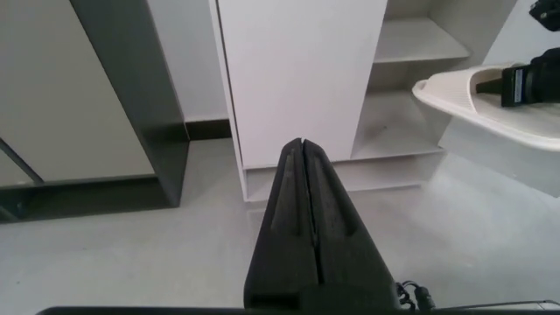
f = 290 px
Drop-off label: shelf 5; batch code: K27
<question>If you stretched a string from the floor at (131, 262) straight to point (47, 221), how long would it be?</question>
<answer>0.267m</answer>
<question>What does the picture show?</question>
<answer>A black gripper points over a pale floor towards a white cabinet with open shelves, with a grey cabinet on the left and a white curved object held by something black on the right.</answer>
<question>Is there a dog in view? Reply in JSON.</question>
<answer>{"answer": "no"}</answer>
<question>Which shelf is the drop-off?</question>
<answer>The drop-off is shelf 5.</answer>
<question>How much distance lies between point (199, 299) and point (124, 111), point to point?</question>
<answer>0.399m</answer>
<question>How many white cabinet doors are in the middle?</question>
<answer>There is one white cabinet door in the middle.</answer>
